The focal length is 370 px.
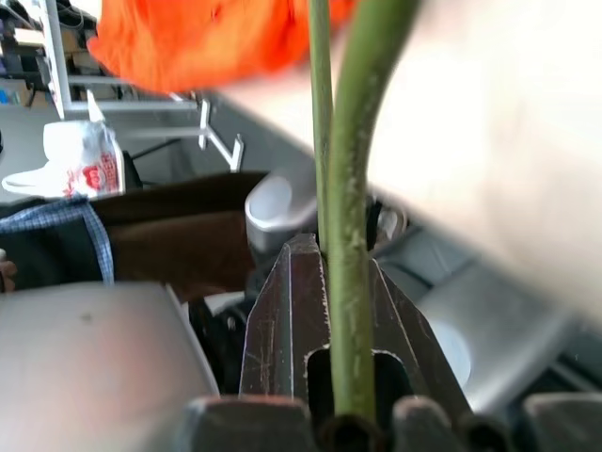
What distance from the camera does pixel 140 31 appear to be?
0.298 meters

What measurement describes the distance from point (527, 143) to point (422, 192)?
40mm

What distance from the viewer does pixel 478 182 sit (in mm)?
129

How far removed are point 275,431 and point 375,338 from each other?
0.023 m

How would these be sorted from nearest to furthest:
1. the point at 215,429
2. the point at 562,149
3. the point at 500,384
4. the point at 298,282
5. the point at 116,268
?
the point at 215,429 → the point at 298,282 → the point at 562,149 → the point at 500,384 → the point at 116,268

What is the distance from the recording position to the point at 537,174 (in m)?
0.112

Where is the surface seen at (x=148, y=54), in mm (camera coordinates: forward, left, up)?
(293, 118, 136)

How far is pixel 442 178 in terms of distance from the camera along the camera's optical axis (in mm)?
138

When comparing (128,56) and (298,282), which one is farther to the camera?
(128,56)

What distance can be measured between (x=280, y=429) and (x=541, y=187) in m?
0.108

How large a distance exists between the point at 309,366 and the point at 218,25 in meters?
0.209

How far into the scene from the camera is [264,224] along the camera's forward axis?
42.3 cm

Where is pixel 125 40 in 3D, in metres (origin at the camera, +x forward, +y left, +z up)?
(0.315, 0.146, 0.158)

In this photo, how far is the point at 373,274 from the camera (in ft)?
0.240

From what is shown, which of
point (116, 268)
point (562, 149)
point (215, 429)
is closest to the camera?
point (215, 429)

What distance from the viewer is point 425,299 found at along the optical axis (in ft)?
0.986

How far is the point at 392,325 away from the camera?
64 mm

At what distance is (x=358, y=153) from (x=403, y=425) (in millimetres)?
41

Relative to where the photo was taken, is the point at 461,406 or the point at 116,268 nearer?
the point at 461,406

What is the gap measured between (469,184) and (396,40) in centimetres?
9.0

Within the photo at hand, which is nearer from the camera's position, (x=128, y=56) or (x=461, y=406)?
(x=461, y=406)

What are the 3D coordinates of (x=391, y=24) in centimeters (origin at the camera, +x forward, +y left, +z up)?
(5.3, -1.4, 2.9)

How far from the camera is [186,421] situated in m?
0.047
